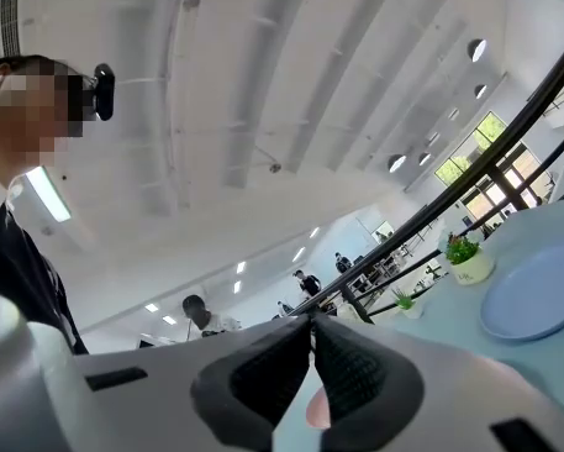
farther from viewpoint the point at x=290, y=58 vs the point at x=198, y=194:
point at x=198, y=194
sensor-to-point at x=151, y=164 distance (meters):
2.21
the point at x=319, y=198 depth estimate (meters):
4.26
